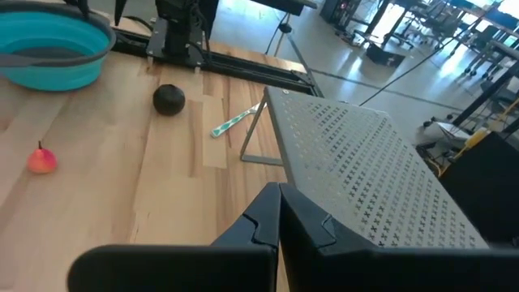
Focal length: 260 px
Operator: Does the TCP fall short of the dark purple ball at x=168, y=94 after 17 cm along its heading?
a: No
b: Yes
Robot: b
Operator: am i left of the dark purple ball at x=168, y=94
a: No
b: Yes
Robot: a
